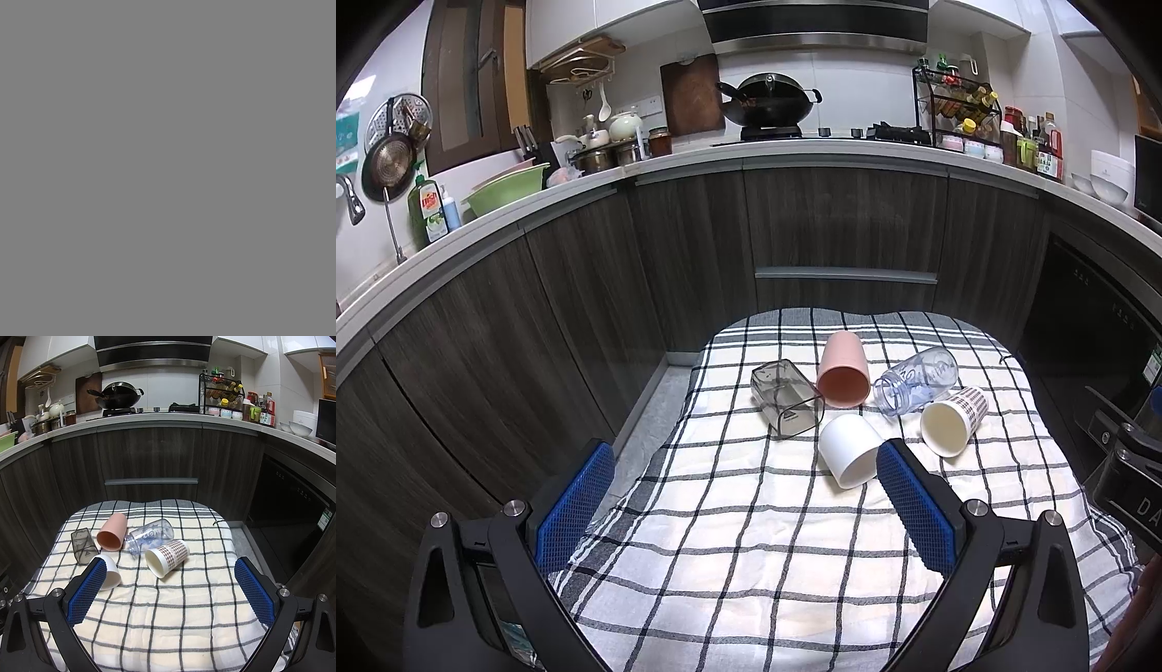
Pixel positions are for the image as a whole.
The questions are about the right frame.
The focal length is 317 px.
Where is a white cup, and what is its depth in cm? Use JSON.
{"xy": [849, 457], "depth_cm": 28.8}
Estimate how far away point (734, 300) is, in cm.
103.9
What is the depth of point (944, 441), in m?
0.323
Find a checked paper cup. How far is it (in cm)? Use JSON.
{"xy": [952, 422], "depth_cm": 30.5}
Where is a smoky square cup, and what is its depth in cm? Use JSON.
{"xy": [786, 397], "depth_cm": 36.9}
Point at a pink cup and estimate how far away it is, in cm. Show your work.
Position in the image: (842, 368)
Edge pixels: (818, 368), (868, 370)
Size in the image = sqrt((868 - 818)^2 + (370 - 368)^2) = 50 px
Actual size ≈ 6.5 cm
Depth = focal length * actual size / size in the image = 317 * 6.5 / 50 = 41.2 cm
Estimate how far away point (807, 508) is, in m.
0.303
